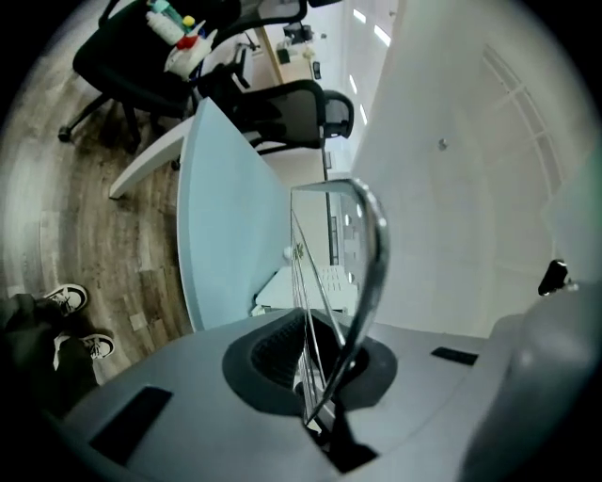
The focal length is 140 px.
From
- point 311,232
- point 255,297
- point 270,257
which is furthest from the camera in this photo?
point 311,232

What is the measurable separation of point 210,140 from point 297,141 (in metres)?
0.81

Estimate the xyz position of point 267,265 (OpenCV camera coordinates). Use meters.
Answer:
(-0.128, 0.097, 0.504)

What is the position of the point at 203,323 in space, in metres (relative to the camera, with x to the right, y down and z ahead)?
(-0.173, 0.147, 0.199)

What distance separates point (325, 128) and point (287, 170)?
17.85 inches

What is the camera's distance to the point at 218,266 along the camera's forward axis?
0.26 metres

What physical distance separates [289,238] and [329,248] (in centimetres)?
29.9

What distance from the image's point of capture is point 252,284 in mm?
387

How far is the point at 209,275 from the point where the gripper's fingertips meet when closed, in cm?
21.9

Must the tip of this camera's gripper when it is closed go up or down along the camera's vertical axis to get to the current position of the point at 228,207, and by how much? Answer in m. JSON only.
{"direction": "up", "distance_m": 0.126}

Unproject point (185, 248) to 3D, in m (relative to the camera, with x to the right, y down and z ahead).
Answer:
(-0.188, 0.014, 0.192)

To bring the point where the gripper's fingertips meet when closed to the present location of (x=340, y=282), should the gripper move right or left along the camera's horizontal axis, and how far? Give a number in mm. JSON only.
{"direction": "right", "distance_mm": 104}

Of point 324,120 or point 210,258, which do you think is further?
point 324,120

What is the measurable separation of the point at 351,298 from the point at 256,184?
445mm

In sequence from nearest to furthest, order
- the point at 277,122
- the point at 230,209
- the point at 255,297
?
the point at 230,209 < the point at 255,297 < the point at 277,122

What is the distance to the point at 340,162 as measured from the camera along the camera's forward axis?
17.237 feet

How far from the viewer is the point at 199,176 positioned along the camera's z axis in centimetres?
21.5

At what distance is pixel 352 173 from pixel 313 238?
455.9cm

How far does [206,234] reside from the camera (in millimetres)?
234

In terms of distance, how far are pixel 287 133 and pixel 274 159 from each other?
0.923 ft

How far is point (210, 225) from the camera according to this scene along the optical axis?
0.24m

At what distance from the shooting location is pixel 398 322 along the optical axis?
11.514ft

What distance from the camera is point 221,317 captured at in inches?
9.67

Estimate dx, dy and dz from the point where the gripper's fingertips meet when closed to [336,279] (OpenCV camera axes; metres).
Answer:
(0.099, 0.074, 0.332)

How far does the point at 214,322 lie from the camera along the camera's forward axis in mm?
225

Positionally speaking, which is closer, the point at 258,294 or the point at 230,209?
the point at 230,209
